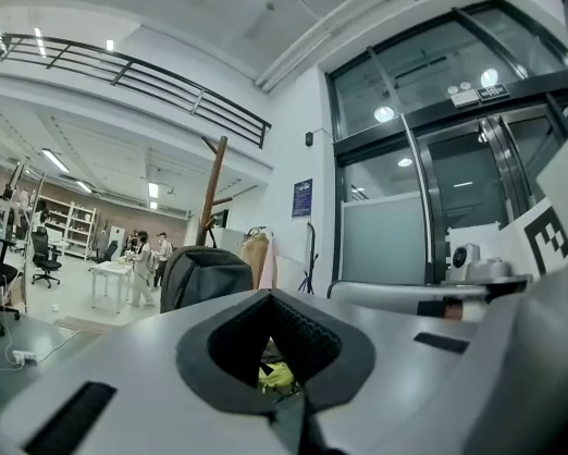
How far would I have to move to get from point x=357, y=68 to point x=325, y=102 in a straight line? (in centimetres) About 103.1 centimetres, straight-line.
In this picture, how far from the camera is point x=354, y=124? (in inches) It's about 79.5 inches away.
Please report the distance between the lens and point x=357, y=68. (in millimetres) I'd say 1983 millimetres.
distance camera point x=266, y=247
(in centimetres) Close to 179.1 centimetres.
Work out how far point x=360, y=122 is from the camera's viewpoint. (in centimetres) About 193.7 centimetres.
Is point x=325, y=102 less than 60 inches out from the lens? no
